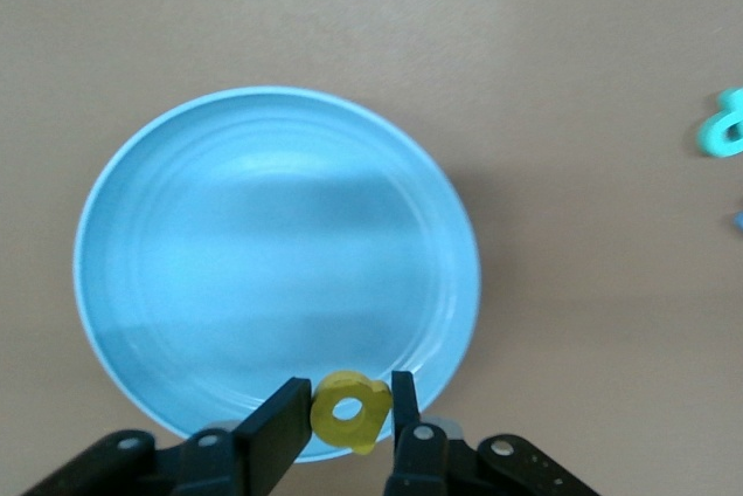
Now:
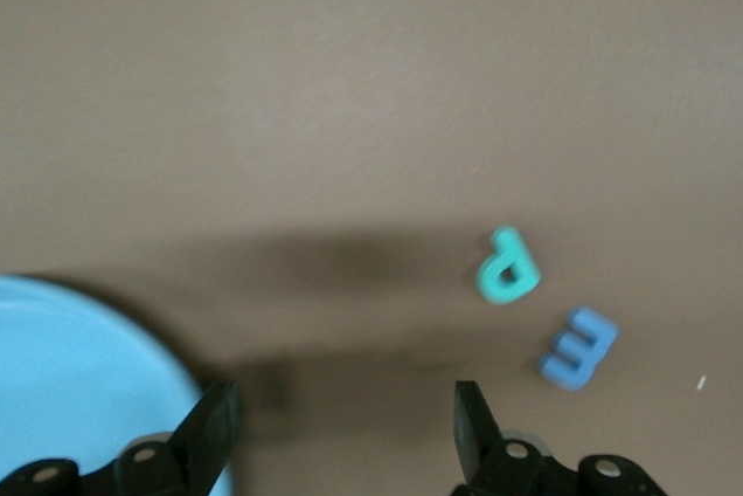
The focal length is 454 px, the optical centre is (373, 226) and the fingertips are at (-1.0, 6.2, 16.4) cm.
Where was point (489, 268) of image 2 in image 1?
[716, 125]
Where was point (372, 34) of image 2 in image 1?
out of view
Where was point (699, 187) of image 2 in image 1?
out of view
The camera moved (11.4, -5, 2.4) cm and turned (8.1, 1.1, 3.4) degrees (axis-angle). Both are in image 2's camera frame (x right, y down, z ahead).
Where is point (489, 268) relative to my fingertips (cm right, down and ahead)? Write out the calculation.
In image 1: (716, 125)
Lens distortion: small
Corrected for the turn = (716, 125) rotated by (-8.1, -1.1, -3.4) degrees = (690, 173)
Disparity in x = 690 - 489 = 201 px
Pixels from centre = 690 - 373 = 317 px
Depth = (focal length * move right - pixels from centre * move ahead) / disparity = (454 * 11.4 - 317 * 2.4) / 201 = (5175.6 - 760.8) / 201 = 4414.8 / 201 = 22.0 cm
Right of the camera = (x - centre x) * depth / focal length = (489 - 373) * 22.0 / 454 = 5.6 cm
Down from the camera = (y - centre y) * depth / focal length = (268 - 226) * 22.0 / 454 = 2.0 cm
From the fingertips = (right, down, depth) - fingertips = (5.6, 2.0, 22.0) - (-1.0, 6.2, 16.4) = (6.6, -4.2, 5.6) cm
Between the fingers? no
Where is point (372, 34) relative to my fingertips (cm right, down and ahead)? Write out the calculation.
In image 1: out of view, so can't triangulate
Depth ~ 20.7 cm
Right of the camera = (x - centre x) * depth / focal length = (372 - 373) * 20.7 / 454 = 0.0 cm
Down from the camera = (y - centre y) * depth / focal length = (34 - 226) * 20.7 / 454 = -8.8 cm
From the fingertips = (right, down, depth) - fingertips = (0.0, -8.8, 20.7) - (-1.0, 6.2, 16.4) = (1.0, -15.0, 4.3) cm
Between the fingers? no
